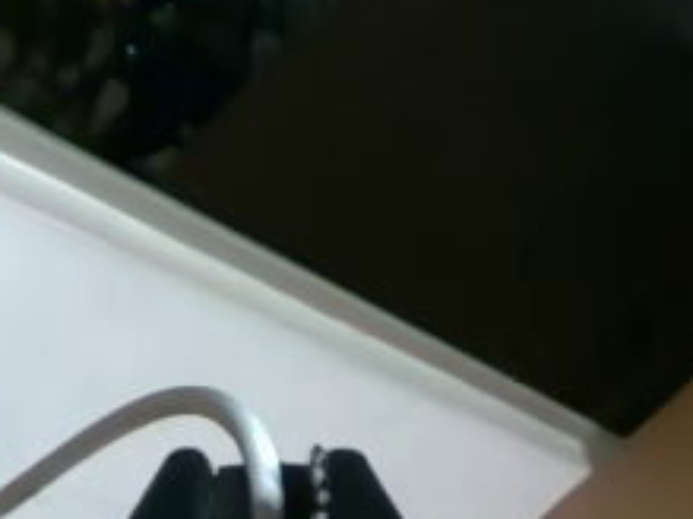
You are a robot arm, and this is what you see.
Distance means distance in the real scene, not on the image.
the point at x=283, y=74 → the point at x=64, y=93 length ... 15.1 centimeters
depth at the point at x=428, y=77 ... 75.1 centimeters
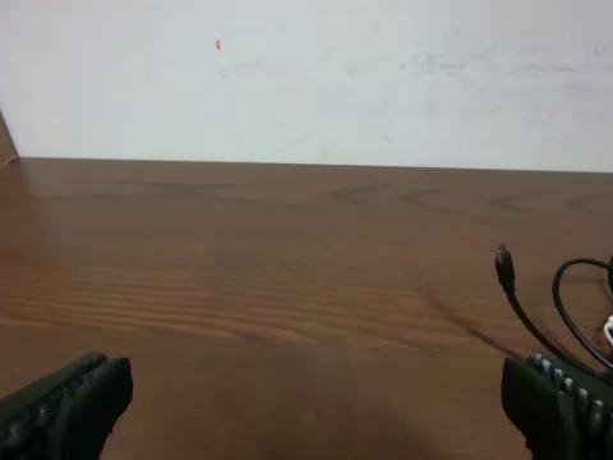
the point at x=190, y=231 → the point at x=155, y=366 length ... 18.7 centimeters
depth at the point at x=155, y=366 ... 30.8 centimeters
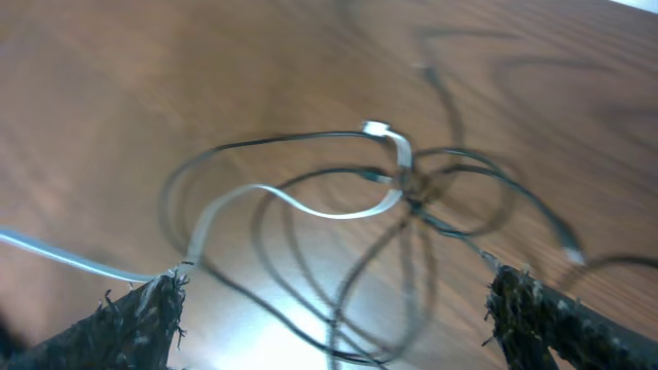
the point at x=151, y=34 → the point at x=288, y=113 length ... 28.3 centimeters
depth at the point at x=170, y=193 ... 43.8 centimeters
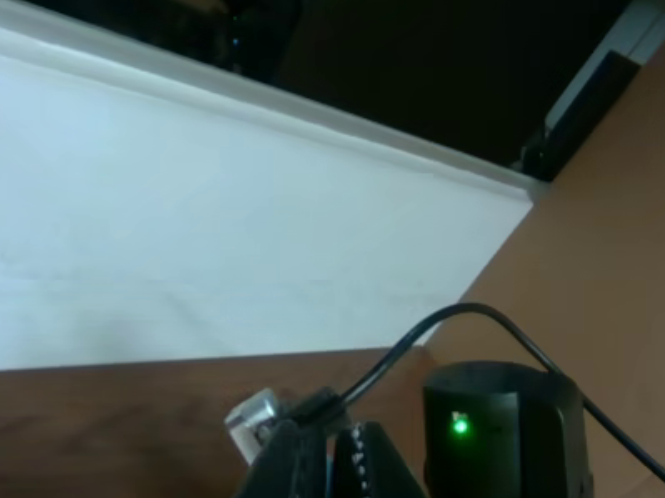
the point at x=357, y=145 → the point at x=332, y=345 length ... 39.7 centimeters
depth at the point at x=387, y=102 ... 71.7 centimeters
